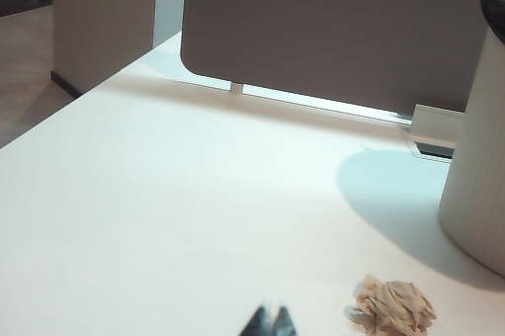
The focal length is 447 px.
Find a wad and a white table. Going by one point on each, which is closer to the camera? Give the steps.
Wad: pixel (392, 319), depth ≈ 32.9 cm
White table: pixel (141, 232), depth ≈ 40.0 cm
Comparison: 32.9 < 40.0
Closer: wad
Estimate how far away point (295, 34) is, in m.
0.756
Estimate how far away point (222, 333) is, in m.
0.316
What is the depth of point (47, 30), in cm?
369.5
